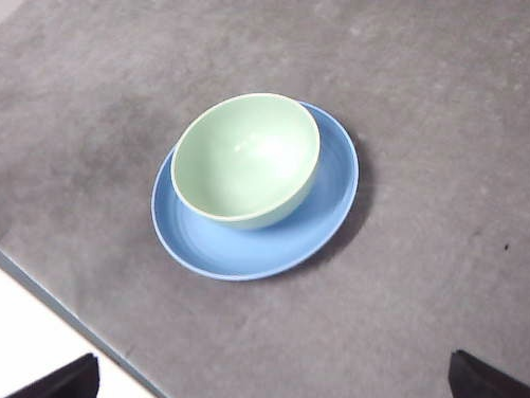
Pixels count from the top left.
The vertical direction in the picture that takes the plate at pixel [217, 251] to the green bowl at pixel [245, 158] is up.
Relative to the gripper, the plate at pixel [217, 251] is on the left.
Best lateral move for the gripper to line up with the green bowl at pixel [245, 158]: left.
